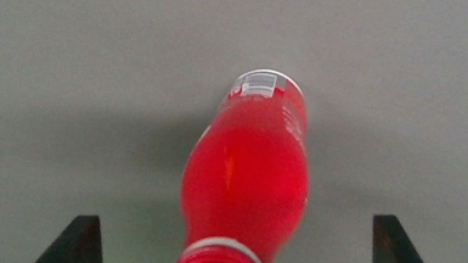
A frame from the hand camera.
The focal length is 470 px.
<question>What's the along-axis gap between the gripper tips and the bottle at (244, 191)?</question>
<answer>13 millimeters</answer>
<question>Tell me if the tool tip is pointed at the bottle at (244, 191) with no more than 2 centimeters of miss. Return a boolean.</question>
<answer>true</answer>
